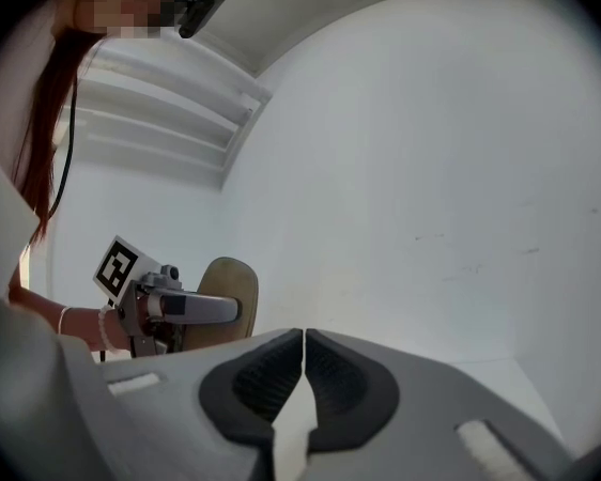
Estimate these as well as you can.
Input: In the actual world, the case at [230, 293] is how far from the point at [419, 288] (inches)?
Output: 15.3 in
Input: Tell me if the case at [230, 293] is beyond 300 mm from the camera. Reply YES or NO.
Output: NO
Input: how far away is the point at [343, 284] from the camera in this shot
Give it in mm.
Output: 444 mm
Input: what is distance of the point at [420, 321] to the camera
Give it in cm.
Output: 29.6 cm
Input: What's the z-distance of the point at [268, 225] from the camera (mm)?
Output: 691 mm
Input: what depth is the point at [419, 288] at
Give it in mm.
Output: 314 mm
